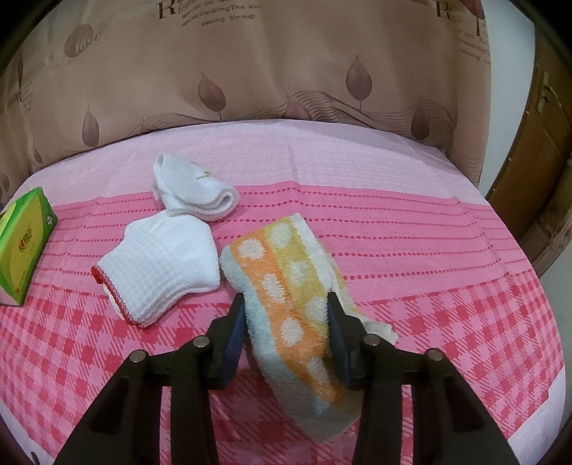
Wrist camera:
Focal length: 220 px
The photo places the point at 336,290 at a depth of 4.7 inches.
From the lens, the point at 329,123 is about 14.2 inches away.
A straight line from the point at 321,282 to the point at 427,335 would be 3.5 inches long.
The distance from the camera to the point at 315,290 comes out to 4.5 inches.
